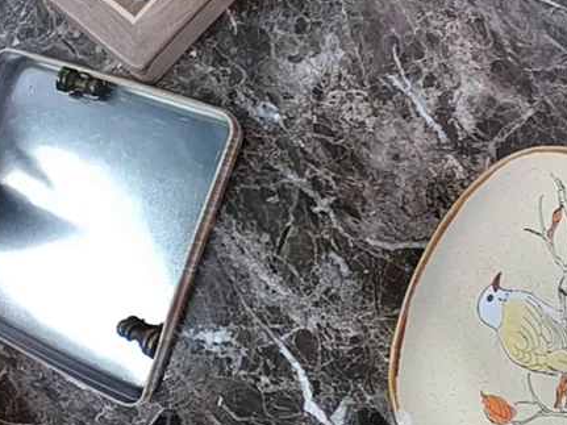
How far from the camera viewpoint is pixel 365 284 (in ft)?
0.764

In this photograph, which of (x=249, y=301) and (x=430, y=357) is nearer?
(x=430, y=357)

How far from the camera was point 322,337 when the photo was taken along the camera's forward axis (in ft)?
0.764

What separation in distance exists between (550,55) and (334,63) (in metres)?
0.137

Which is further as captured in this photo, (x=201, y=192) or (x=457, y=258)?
(x=201, y=192)

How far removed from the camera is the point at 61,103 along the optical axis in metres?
0.240

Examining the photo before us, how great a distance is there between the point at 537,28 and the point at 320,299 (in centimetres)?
21.1

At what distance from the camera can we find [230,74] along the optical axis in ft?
0.783

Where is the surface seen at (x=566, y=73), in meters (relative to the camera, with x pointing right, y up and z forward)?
(0.176, 0.085, 0.233)

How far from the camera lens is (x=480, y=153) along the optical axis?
9.18 inches

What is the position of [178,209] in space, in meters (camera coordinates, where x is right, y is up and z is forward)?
(-0.056, 0.001, 0.236)

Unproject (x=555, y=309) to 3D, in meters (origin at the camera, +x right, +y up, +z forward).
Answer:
(0.153, -0.055, 0.218)

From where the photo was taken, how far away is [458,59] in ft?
0.771

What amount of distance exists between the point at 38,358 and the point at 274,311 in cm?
13.9

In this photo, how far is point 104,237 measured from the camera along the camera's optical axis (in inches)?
9.32

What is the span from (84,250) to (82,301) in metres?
0.030

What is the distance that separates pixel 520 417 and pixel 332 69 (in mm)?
225

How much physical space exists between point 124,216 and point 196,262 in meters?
0.049

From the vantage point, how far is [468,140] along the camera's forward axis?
23.4cm

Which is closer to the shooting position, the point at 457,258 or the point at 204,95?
the point at 457,258

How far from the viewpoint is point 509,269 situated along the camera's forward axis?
0.722ft
